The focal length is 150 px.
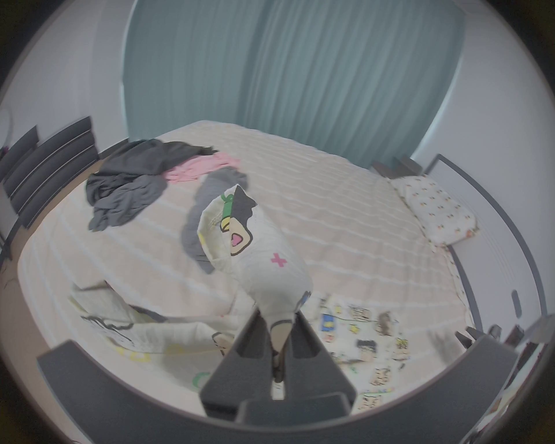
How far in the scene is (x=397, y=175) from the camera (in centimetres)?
120.2

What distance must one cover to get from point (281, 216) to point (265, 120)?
1.183 meters

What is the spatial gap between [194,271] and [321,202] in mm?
461

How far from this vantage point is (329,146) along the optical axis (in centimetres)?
129.5

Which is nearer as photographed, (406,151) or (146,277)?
(146,277)

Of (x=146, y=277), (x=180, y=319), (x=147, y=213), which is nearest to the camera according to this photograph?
(x=180, y=319)

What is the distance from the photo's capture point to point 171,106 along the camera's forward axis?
1086mm

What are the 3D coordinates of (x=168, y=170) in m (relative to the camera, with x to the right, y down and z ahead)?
(-0.356, -0.170, 0.413)

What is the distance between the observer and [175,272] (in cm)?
25.3

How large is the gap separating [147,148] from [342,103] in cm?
138.9

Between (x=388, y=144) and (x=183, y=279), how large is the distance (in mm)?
1831

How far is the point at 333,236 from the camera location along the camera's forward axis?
42.8 centimetres

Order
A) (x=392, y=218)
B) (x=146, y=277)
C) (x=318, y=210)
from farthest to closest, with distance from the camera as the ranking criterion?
(x=392, y=218) > (x=318, y=210) > (x=146, y=277)

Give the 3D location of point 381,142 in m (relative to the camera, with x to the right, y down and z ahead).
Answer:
(1.034, -0.781, 1.181)

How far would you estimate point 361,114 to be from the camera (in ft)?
3.366

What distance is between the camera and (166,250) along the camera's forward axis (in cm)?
27.5

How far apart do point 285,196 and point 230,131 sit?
28.65 inches

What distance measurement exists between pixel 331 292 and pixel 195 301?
275 millimetres

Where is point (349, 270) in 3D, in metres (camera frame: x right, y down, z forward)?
(0.189, 0.124, 0.355)

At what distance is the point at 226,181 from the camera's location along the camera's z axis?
36.9cm

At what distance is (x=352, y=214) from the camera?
1.763 feet

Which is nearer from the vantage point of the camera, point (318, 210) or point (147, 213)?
point (147, 213)

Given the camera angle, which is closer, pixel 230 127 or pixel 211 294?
pixel 211 294
